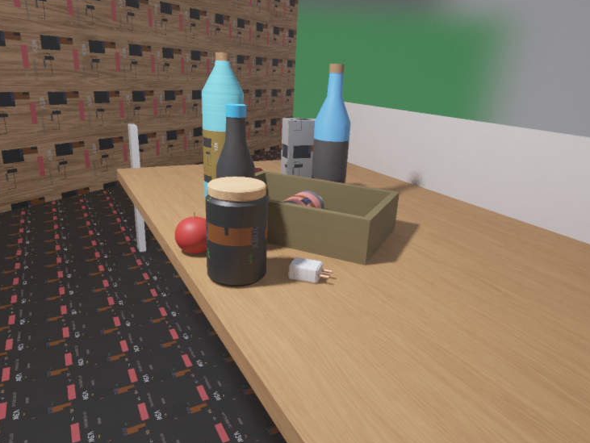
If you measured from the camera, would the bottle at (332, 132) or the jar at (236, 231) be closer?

jar

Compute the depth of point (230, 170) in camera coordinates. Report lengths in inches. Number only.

25.4

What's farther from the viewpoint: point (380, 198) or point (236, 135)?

point (380, 198)

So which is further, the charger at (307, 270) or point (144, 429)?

point (144, 429)

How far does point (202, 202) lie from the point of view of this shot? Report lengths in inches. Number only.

37.5

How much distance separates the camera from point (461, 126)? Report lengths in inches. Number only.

41.3

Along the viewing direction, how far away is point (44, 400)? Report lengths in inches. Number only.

50.2

